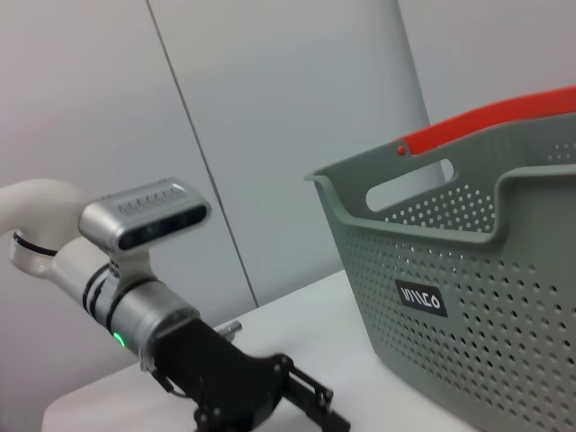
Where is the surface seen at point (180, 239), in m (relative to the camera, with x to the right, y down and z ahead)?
(-0.170, 0.033, 0.824)

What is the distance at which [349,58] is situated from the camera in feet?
2.823

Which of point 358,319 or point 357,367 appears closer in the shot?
point 357,367

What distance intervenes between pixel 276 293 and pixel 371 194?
22.3 centimetres

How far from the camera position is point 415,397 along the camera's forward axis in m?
0.465

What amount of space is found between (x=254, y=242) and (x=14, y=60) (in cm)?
41.6

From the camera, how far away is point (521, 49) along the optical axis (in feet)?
2.056

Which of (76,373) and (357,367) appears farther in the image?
(76,373)

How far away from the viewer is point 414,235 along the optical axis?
1.158 feet

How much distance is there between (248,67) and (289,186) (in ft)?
0.626

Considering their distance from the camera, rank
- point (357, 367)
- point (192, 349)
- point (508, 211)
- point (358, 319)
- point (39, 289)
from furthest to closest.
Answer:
point (39, 289) → point (358, 319) → point (357, 367) → point (192, 349) → point (508, 211)

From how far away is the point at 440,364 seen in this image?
402mm

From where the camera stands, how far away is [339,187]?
0.546 m

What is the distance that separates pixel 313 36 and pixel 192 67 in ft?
0.632

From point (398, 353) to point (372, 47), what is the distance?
554 mm

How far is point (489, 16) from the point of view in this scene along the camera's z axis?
0.661 meters

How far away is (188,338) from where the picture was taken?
1.432ft

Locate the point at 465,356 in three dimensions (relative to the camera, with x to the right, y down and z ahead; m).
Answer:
(0.115, 0.093, 0.366)

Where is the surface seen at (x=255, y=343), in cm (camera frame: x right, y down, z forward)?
(-4.8, 16.0, 69.4)

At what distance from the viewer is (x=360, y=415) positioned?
1.533 ft

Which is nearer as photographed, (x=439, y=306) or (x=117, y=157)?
(x=439, y=306)

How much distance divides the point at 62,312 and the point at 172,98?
34.4 cm

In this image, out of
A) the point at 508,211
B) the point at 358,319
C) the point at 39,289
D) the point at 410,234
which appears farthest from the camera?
the point at 39,289
